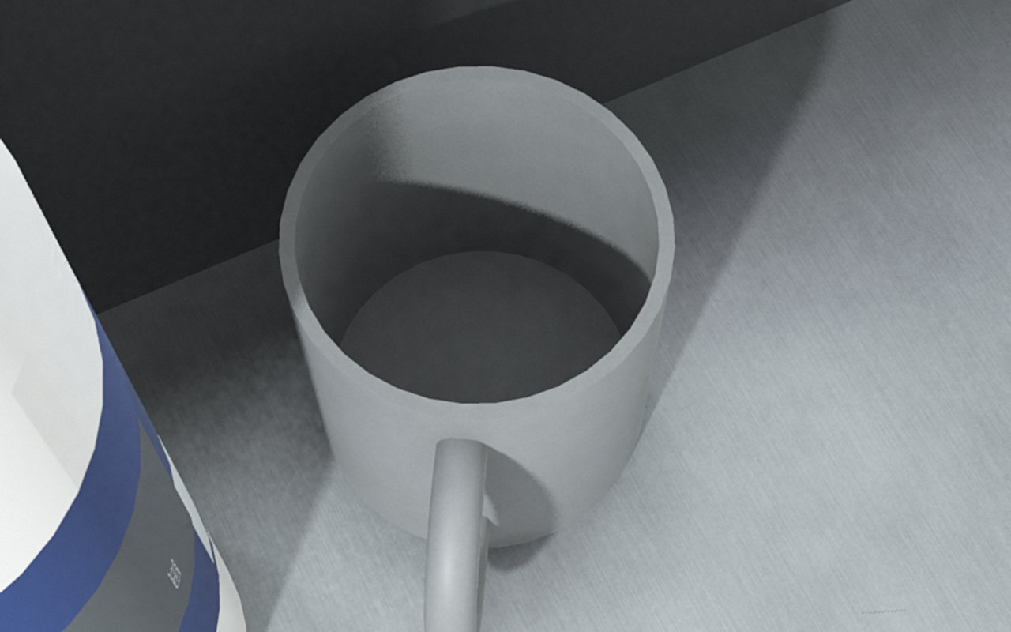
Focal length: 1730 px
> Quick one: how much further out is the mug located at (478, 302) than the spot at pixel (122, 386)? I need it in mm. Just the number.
149
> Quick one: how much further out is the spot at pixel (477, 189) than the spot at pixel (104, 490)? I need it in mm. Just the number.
139
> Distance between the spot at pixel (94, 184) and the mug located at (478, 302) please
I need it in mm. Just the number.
95
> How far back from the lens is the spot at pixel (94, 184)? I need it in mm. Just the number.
367
